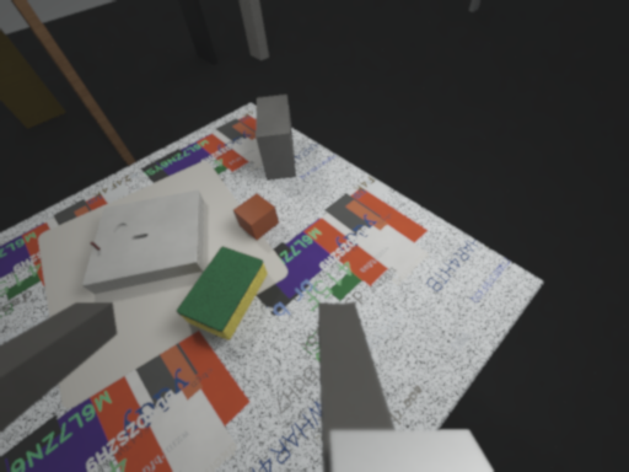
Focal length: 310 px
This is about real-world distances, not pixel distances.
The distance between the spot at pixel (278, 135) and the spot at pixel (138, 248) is 23cm.
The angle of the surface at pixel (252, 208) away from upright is 90 degrees.
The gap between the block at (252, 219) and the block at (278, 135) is 6cm.
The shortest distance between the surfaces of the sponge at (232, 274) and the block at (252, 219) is 4cm.
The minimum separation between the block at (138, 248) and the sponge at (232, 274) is 2cm.
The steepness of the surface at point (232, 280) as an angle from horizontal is 0 degrees.
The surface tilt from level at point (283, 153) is 90 degrees.
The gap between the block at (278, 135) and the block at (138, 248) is 10cm.
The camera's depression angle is 53 degrees.
